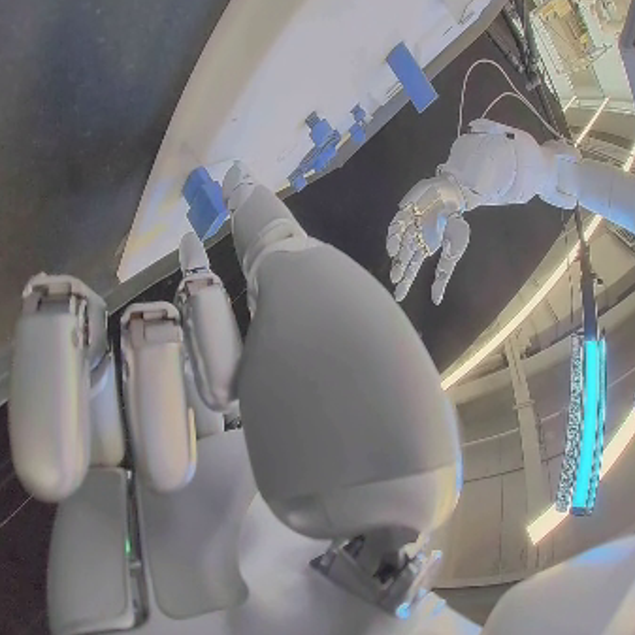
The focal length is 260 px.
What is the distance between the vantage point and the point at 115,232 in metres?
0.095

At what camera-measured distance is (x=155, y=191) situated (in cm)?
9.3

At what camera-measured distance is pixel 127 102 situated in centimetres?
4.6

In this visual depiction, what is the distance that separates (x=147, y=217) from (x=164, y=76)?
0.075 m

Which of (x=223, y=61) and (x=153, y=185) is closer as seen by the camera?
(x=223, y=61)

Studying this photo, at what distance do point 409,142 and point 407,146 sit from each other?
0.012 meters

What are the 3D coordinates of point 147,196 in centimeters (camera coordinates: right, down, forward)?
(-7.6, -4.3, 9.2)

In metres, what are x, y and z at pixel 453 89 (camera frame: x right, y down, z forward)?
(0.459, -0.543, 0.620)

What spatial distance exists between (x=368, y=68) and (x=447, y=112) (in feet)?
2.535

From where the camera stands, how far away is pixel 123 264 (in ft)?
0.421

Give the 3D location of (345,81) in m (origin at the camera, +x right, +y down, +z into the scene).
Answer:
(0.021, -0.108, 0.123)

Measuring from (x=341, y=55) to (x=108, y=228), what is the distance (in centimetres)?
12.6

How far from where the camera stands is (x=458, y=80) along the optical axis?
23.61 inches

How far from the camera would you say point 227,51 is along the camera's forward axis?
5.3 centimetres

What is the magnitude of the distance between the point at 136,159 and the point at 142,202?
0.029 m

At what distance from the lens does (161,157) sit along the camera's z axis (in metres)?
0.077

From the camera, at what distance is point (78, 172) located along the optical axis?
49 mm

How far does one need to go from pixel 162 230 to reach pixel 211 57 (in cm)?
11.0

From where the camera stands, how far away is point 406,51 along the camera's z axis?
0.118 metres
